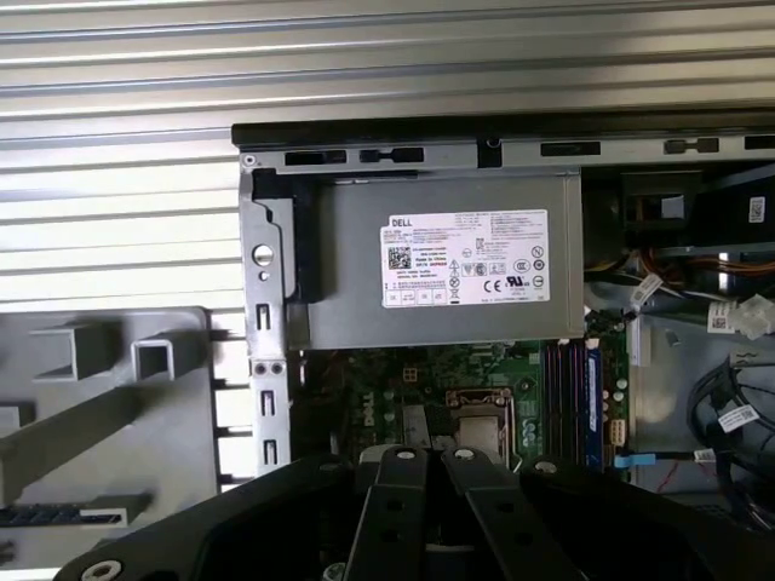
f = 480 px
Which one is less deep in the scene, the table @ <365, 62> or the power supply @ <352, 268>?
The power supply
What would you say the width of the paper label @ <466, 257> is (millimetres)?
43mm
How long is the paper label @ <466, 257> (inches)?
3.1in
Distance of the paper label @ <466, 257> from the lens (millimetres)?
223mm
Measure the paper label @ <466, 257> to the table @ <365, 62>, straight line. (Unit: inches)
8.6in
